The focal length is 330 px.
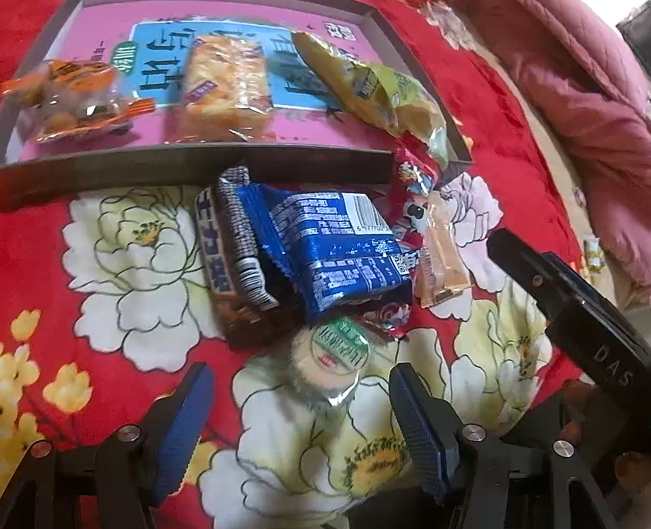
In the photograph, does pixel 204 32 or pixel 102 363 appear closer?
pixel 102 363

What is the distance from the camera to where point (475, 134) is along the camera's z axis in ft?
0.97

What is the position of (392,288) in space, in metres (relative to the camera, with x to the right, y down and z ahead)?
(0.030, 0.010, 0.141)

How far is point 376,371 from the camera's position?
0.16 meters

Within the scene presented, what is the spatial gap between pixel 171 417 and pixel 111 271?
0.08 m

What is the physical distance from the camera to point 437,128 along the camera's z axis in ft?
0.64

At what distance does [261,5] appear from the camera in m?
0.24

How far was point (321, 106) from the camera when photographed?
21.3 centimetres

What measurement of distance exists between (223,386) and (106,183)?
11.2cm

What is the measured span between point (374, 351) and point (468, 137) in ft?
0.80

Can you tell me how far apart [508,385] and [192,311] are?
8.43 inches

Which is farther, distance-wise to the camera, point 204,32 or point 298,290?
point 204,32

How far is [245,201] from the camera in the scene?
5.43 inches

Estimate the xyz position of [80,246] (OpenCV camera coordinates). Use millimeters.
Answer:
(-112, -10, 119)

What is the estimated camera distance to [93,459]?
0.06 metres

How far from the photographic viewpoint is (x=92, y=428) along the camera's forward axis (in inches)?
3.64

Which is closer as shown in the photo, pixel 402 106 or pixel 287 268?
pixel 287 268

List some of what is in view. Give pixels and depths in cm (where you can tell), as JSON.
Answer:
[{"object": "shallow cardboard tray", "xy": [185, 167], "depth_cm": 14.1}, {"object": "clear-wrapped golden pastry", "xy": [227, 85]}, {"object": "dark biscuit pack", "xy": [227, 249], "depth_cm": 13.3}, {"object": "blue wrapper", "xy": [338, 249], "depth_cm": 13.3}, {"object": "round green-labelled snack pack", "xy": [330, 360], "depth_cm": 13.4}, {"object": "yellow bag", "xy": [375, 85], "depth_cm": 19.9}]
